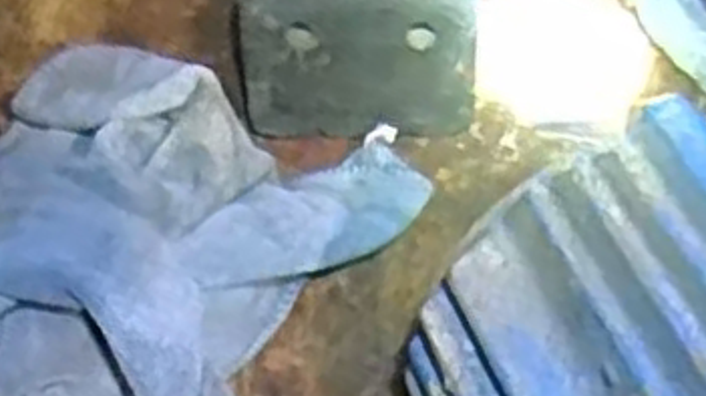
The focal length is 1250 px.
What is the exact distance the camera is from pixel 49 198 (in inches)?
15.93

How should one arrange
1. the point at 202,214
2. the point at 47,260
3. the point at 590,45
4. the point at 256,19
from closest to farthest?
the point at 47,260
the point at 202,214
the point at 256,19
the point at 590,45

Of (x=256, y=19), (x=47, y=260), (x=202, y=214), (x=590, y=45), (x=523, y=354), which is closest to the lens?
(x=523, y=354)

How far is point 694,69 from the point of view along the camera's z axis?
0.580m

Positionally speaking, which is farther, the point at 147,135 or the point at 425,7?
the point at 425,7

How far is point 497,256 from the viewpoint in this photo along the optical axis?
1.176ft

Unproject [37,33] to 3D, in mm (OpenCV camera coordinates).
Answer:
(-160, -83, 629)

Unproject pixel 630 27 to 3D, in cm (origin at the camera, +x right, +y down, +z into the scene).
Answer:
(13.8, -8.5, 61.9)

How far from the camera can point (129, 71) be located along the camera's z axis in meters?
0.515

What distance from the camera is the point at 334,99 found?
0.553 metres

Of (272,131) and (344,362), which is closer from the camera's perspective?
(344,362)

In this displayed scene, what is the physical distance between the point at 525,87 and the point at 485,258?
250 millimetres

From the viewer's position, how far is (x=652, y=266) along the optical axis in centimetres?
33.2

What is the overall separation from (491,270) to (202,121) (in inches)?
5.99

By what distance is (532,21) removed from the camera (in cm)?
62.8

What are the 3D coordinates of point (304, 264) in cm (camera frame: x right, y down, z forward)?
(-1.8, 2.5, 47.9)

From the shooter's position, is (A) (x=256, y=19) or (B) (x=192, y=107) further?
(A) (x=256, y=19)

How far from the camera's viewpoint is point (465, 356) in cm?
35.3

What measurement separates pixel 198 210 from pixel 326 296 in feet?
0.280

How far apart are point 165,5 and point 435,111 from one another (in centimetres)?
17.3

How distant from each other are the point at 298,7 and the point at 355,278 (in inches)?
4.55

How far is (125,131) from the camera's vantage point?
1.553ft

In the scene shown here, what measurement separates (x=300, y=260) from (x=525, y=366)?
0.160 meters
